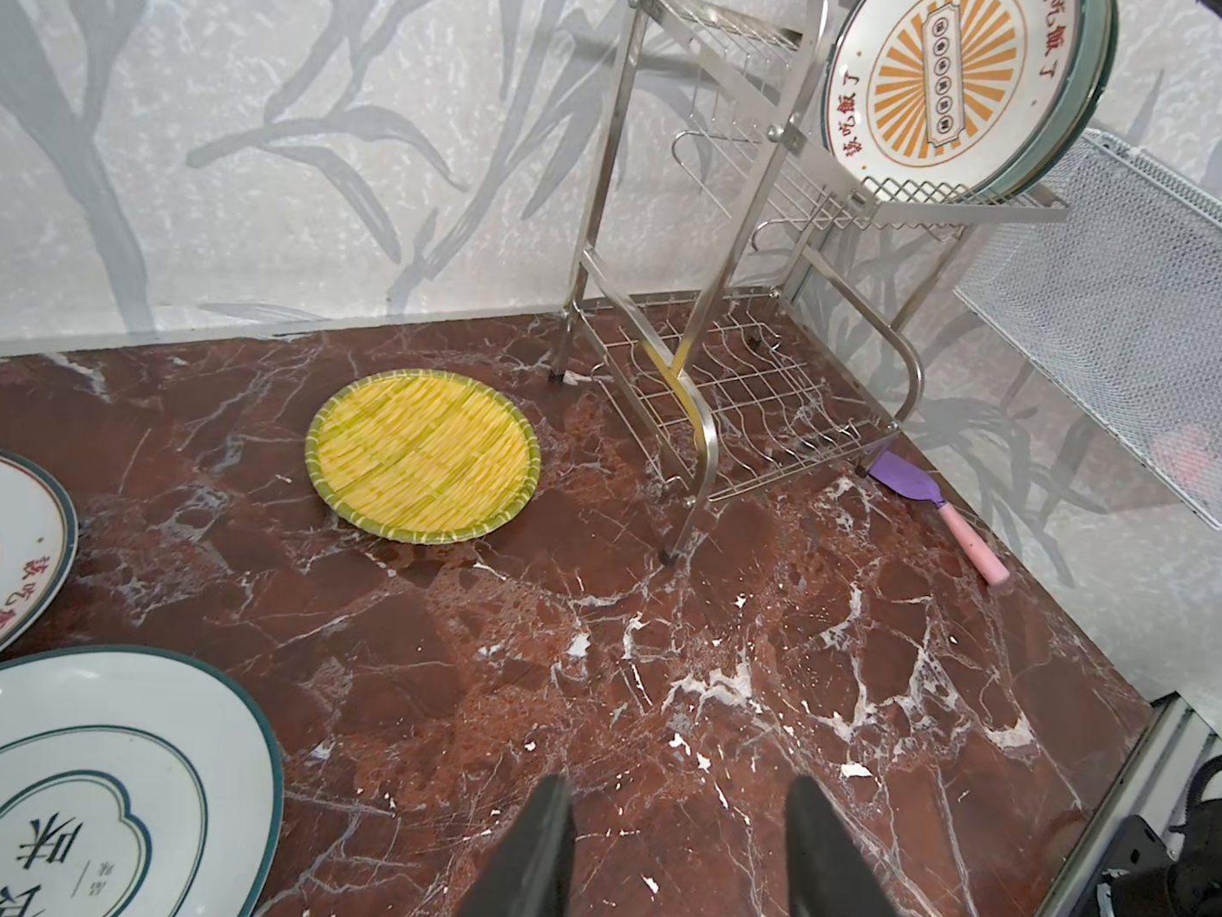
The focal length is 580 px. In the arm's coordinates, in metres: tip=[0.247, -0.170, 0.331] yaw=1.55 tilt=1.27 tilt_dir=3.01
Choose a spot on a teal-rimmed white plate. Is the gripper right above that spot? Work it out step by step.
Teal-rimmed white plate: pixel (69, 818)
Where the gripper would land: below the picture
Error right in the picture ≈ -0.214 m
Error up in the picture ≈ 0.066 m
Picture right, in the arm's axes = (cos(yaw), sin(yaw)) = (cos(1.55), sin(1.55)) = (0.021, 1.000)
Picture up, in the arm's axes = (-sin(yaw), cos(yaw)) = (-1.000, 0.021)
Move = error right * picture right + error up * picture up = -0.214 * (0.021, 1.000) + 0.066 * (-1.000, 0.021) = (-0.070, -0.213) m
Goal = tip + move = (0.247, -0.170) + (-0.070, -0.213) = (0.177, -0.383) m
Distance to move = sqrt((-0.070)^2 + (-0.213)^2) = 0.224 m
Lined up (within 0.02 m)? 0.224 >= 0.02, so no
